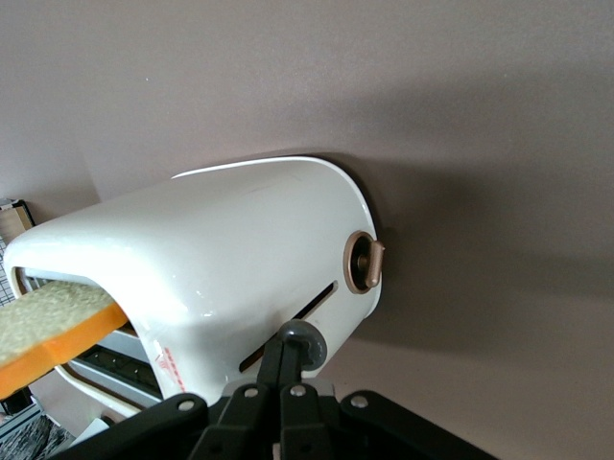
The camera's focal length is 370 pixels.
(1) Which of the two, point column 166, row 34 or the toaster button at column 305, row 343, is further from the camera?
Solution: point column 166, row 34
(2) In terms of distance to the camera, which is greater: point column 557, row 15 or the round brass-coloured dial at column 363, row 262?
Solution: the round brass-coloured dial at column 363, row 262
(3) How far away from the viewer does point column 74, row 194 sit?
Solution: 507 millimetres
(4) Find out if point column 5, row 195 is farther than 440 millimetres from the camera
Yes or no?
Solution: yes
